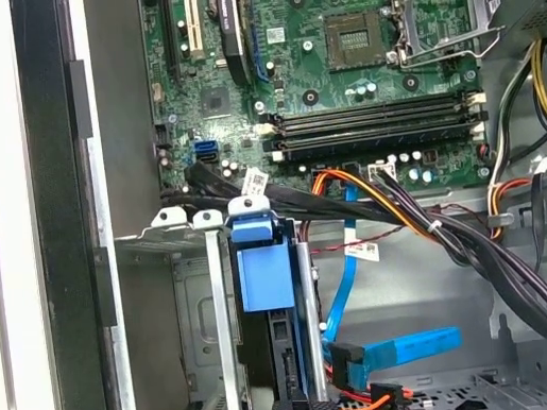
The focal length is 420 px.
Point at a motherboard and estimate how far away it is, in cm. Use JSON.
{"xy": [290, 89], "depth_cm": 31.5}
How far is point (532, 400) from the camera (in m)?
0.272
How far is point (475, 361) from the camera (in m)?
0.324
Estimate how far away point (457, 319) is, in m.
0.325
